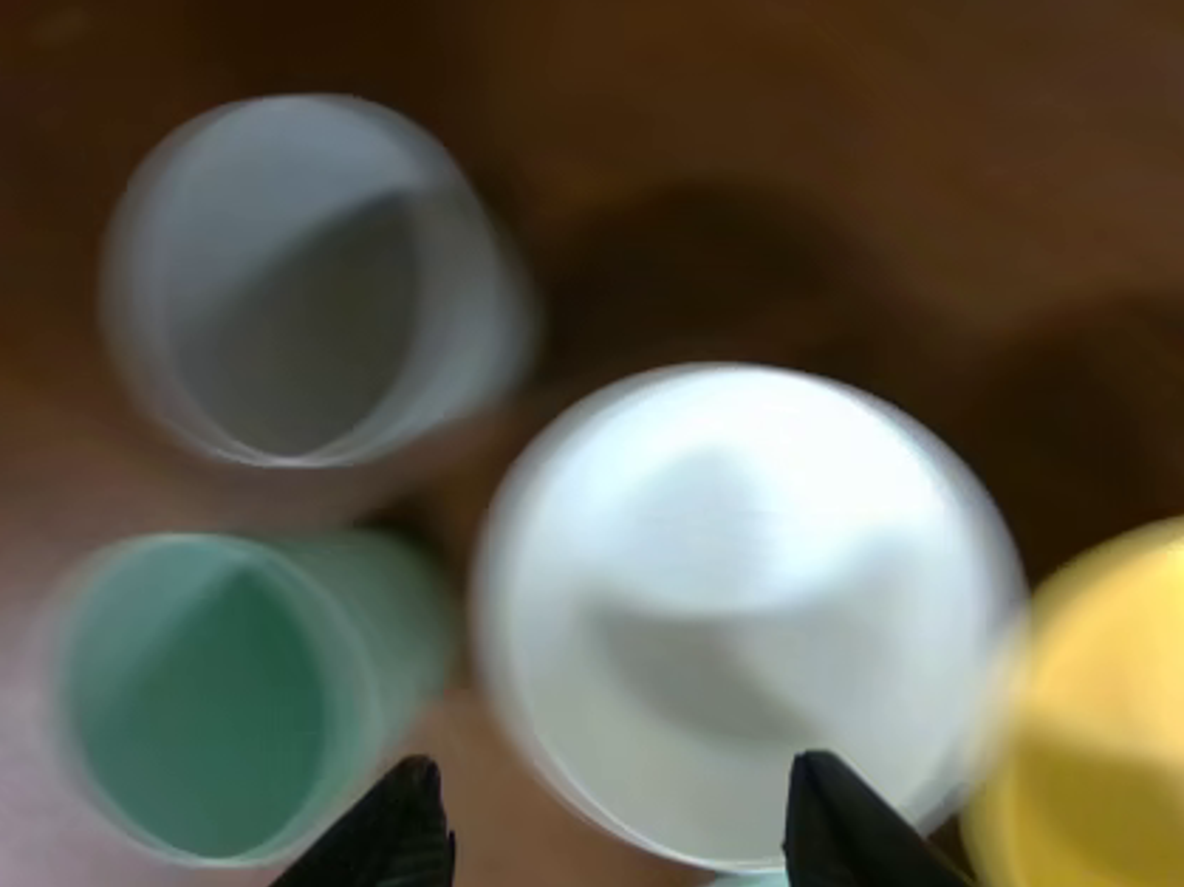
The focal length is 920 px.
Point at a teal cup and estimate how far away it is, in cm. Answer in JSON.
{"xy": [250, 662], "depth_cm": 25.6}
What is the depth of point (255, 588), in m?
0.262
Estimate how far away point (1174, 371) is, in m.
0.236
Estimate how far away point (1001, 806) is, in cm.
22.7
